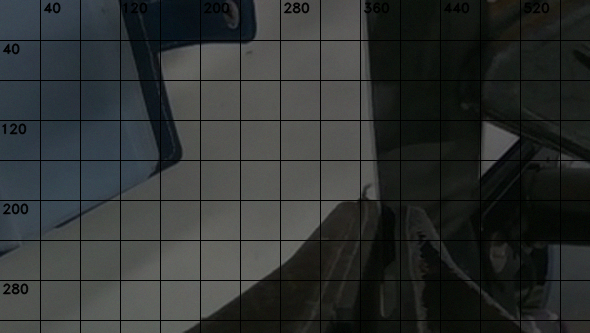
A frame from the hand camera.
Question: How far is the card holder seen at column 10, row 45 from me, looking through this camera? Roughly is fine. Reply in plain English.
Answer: About 22 centimeters from the camera.

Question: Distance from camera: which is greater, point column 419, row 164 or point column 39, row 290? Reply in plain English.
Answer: That would be point column 39, row 290.

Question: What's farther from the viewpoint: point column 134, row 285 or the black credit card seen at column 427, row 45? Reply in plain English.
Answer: point column 134, row 285

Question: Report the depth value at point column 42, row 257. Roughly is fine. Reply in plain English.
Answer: Maybe 24 centimeters.

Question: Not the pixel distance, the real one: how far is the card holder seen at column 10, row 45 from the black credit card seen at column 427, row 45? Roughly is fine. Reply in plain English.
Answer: Best guess: 13 centimeters.

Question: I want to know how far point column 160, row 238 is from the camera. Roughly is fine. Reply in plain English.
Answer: Somewhere near 28 centimeters.

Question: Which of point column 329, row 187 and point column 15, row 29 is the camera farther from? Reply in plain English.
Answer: My answer is point column 329, row 187.

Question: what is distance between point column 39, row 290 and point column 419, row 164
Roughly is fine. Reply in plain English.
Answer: That's roughly 14 centimeters.

